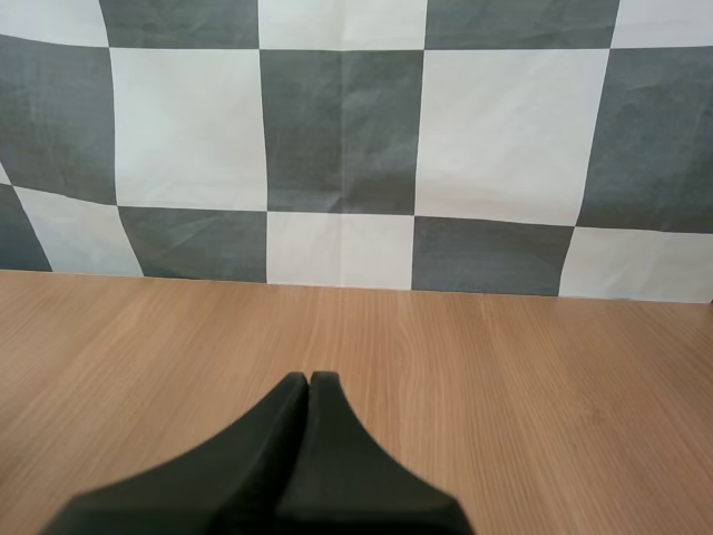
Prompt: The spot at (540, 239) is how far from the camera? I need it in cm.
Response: roughly 43.3 cm

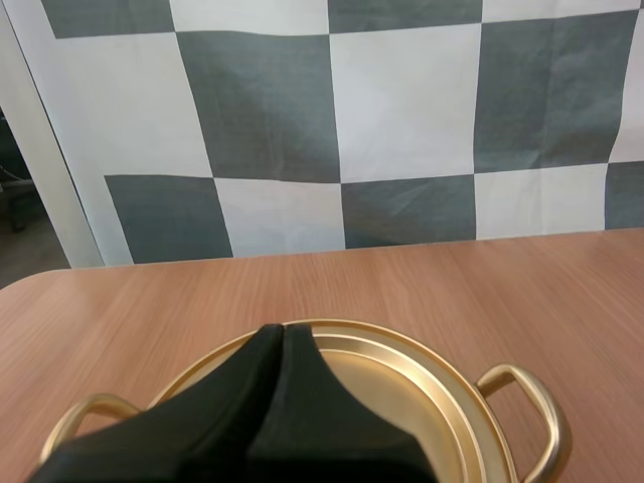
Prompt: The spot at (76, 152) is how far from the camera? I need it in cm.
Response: roughly 48.7 cm

